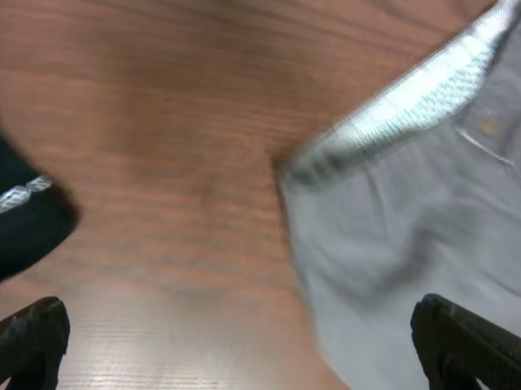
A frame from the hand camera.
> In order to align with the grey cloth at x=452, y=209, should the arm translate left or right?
right
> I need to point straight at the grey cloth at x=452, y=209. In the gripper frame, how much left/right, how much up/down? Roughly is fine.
right by 17 centimetres, then down by 8 centimetres
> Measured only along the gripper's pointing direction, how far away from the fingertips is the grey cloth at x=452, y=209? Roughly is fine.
roughly 19 centimetres
